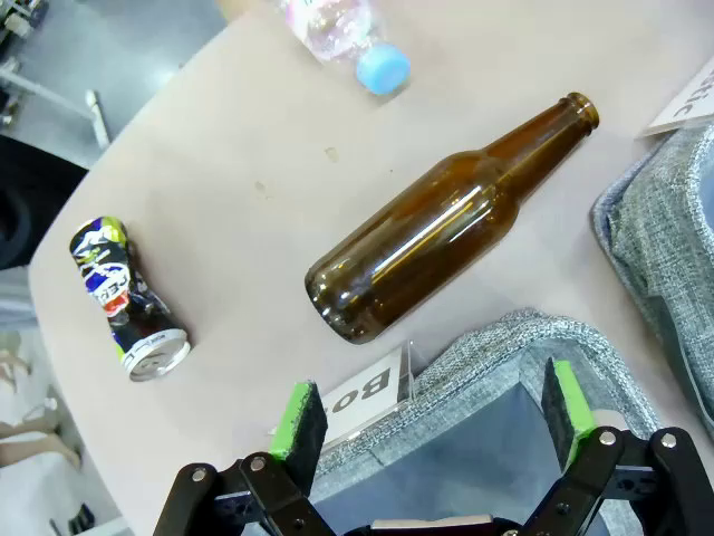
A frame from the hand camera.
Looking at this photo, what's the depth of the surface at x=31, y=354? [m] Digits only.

1.555

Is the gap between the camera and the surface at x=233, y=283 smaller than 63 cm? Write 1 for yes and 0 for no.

1

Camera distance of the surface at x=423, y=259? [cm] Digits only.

19.7

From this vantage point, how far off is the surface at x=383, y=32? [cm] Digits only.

27.1

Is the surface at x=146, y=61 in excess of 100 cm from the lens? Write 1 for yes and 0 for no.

1

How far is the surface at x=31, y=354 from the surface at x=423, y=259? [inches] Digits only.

87.0

